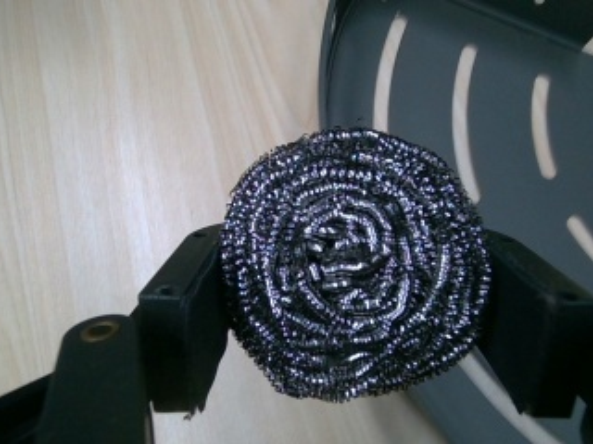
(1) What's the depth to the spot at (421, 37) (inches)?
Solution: 8.4
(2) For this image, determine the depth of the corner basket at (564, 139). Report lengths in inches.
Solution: 7.7
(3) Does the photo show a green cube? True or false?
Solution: False
